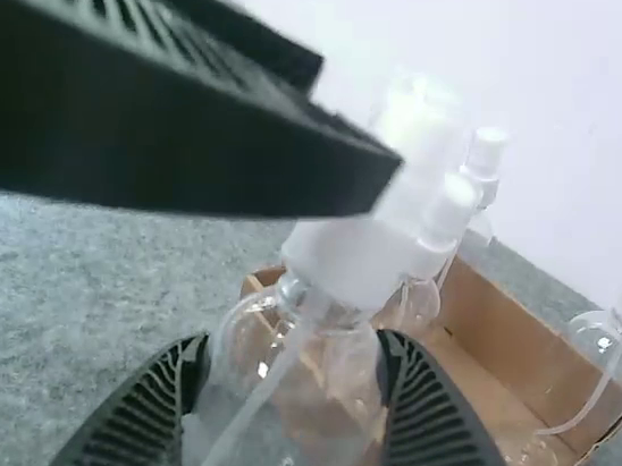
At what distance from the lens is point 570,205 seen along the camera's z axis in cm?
44.4

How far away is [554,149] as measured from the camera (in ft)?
1.46

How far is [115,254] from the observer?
32.2cm

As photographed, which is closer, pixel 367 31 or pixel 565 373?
pixel 565 373

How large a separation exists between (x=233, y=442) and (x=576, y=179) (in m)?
0.41

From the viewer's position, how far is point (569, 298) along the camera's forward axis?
0.44m

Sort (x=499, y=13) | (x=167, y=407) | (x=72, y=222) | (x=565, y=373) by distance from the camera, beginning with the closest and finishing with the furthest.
1. (x=167, y=407)
2. (x=565, y=373)
3. (x=72, y=222)
4. (x=499, y=13)

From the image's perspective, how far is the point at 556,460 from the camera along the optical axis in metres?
0.28

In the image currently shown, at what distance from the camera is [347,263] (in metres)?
0.10

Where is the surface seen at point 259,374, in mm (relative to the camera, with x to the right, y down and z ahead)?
(-11, 30, 107)

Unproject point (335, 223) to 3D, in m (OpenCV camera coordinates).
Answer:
(0.005, -0.002, 0.094)

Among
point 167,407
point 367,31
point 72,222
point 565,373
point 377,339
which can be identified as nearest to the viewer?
point 167,407

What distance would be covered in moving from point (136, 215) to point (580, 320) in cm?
28.3

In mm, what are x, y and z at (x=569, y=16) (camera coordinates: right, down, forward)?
(209, -175, 418)

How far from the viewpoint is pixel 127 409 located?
0.09m

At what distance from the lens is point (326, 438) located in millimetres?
111

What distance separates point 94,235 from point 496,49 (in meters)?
0.37

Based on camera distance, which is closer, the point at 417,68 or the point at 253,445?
the point at 253,445

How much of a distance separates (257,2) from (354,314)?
0.63 m

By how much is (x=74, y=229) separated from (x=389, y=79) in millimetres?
354

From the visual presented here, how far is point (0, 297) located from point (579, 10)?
45.5cm

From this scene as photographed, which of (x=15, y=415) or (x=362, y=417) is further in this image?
(x=15, y=415)

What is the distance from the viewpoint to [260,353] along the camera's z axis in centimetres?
10.8
